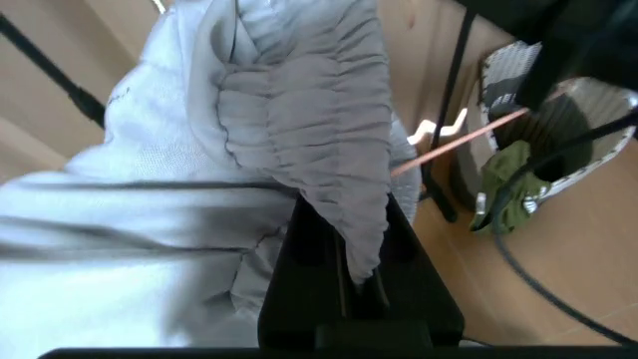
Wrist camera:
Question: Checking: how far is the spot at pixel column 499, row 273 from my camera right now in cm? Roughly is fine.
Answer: 105 centimeters

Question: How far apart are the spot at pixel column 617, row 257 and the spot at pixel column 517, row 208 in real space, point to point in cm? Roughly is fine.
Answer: 57 centimeters

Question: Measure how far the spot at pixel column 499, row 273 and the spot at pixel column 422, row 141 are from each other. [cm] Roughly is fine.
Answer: 58 centimeters

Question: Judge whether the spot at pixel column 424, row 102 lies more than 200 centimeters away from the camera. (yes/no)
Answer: no

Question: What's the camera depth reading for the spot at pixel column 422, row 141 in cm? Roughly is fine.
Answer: 135 centimeters

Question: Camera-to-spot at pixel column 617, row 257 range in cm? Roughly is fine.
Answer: 101 centimeters

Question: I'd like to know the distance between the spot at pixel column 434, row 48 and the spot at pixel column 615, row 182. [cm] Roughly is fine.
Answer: 83 centimeters

